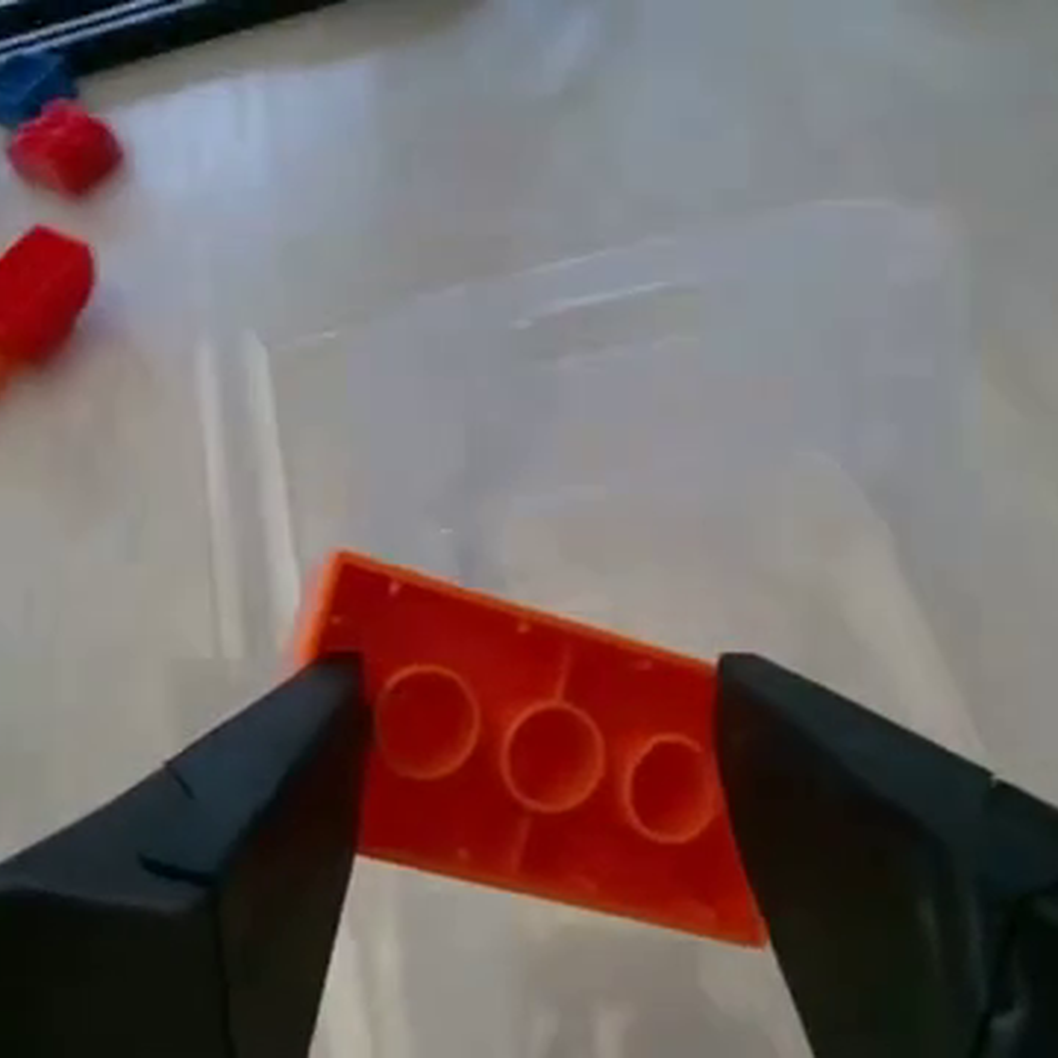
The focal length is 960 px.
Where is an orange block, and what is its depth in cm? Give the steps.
Pixel: (545, 792)
Edge pixels: (500, 886), (580, 628)
Apparent size = √((580 - 500)² + (886 - 628)²) = 270 px
Physical size ≈ 3.1 cm
Depth = focal length · physical size / apparent size = 960 · 3.1 / 270 = 11.0 cm
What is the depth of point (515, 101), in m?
0.389
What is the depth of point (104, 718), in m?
0.278
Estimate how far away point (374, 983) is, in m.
0.227
